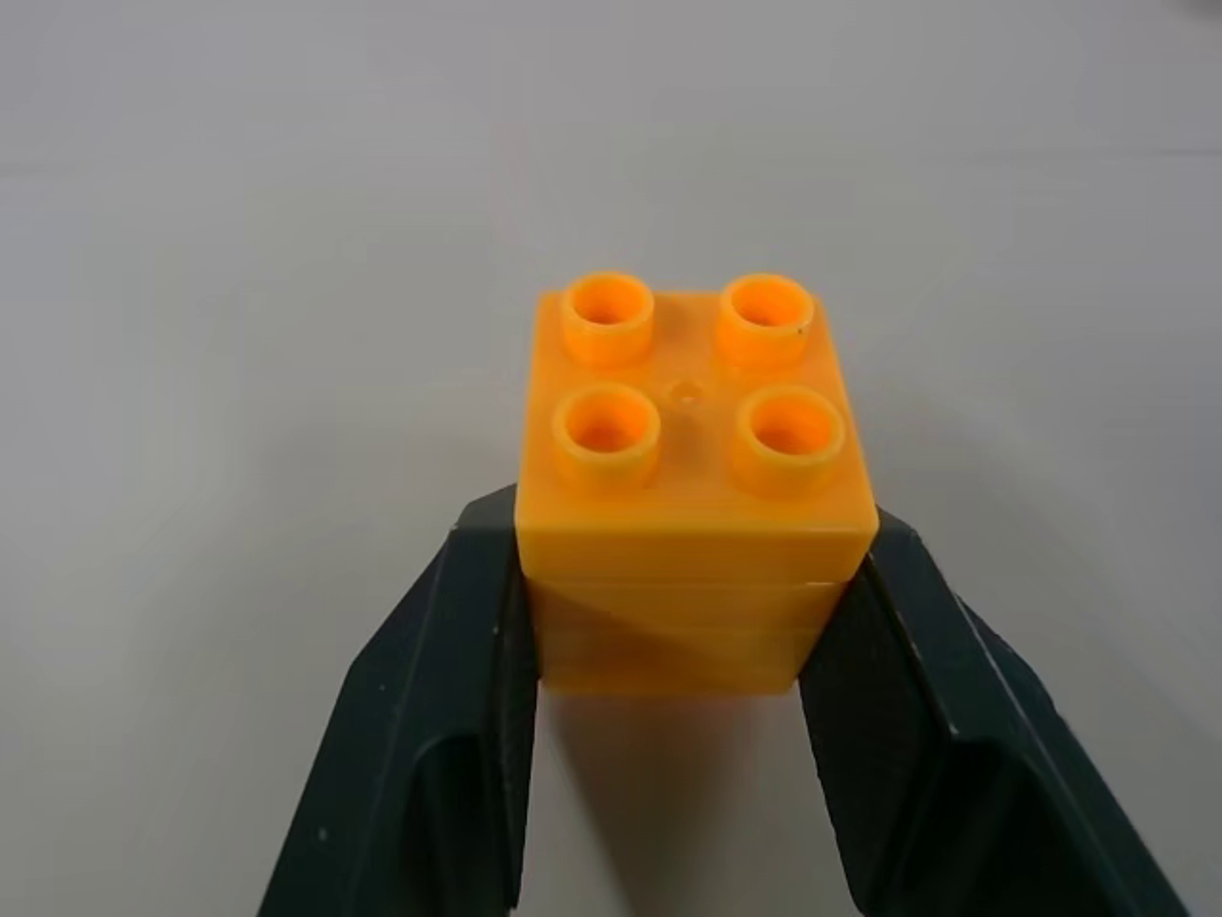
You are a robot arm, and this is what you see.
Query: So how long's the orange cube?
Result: 4.6 cm, roughly.
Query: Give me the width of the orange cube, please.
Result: Best guess: 3.3 cm.
